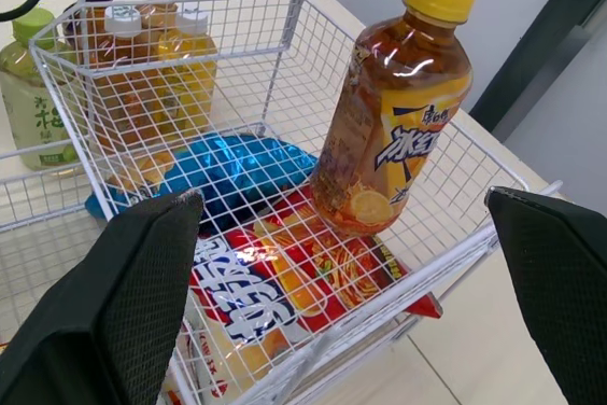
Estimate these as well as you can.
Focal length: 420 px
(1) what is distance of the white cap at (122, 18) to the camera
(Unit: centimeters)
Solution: The depth is 34.5cm.
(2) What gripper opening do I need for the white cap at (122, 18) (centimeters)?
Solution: Close to 3.0cm.
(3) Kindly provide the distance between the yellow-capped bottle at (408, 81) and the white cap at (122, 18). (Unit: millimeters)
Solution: ~262mm
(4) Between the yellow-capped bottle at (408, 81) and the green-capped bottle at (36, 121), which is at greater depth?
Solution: The green-capped bottle.
